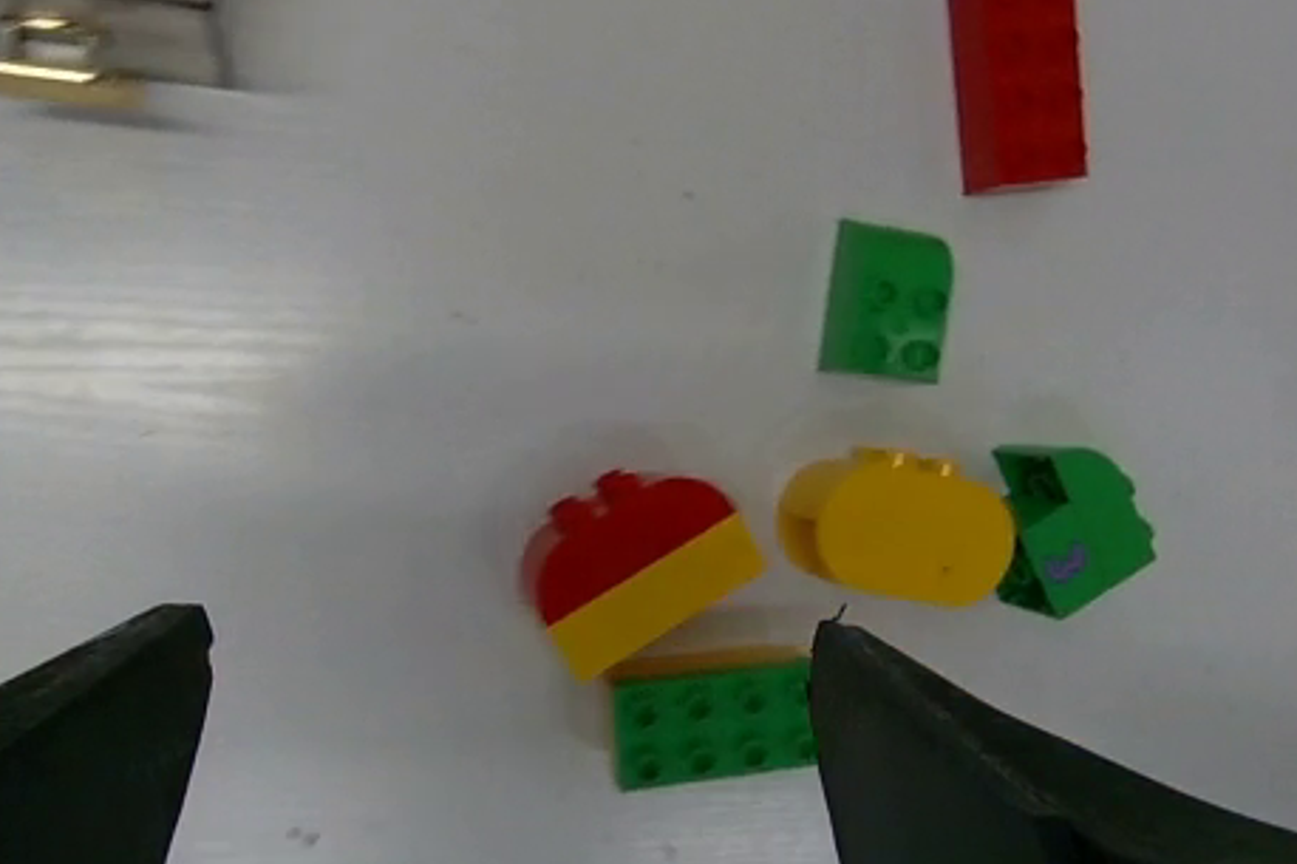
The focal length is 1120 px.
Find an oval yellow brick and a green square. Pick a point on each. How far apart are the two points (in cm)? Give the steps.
Oval yellow brick: pixel (882, 522), depth ≈ 32.2 cm
Green square: pixel (890, 276), depth ≈ 32.6 cm
Gap across the image ≈ 7.3 cm
Depth gap = 32.6 − 32.2 = 0.4 cm
Straight-line distance = √(gap across the image² + depth gap²) = √(7.3² + 0.4²) = 7.3 cm
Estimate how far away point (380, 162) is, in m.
0.32
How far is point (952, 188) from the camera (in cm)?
35.0
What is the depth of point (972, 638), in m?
0.37
